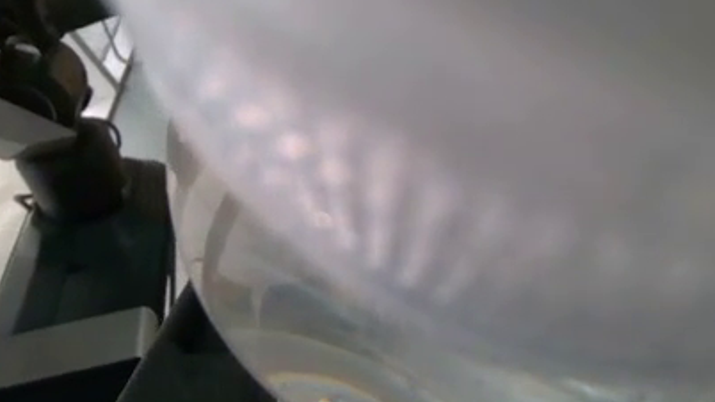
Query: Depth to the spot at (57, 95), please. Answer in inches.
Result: 18.4 in
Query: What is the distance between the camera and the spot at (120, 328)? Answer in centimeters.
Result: 44.6 cm
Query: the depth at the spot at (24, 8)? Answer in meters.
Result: 0.418 m
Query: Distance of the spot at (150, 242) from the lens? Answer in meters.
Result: 0.532 m
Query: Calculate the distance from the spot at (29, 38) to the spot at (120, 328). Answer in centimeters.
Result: 22.7 cm
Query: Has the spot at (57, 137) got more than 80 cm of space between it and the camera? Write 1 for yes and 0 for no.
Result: 0
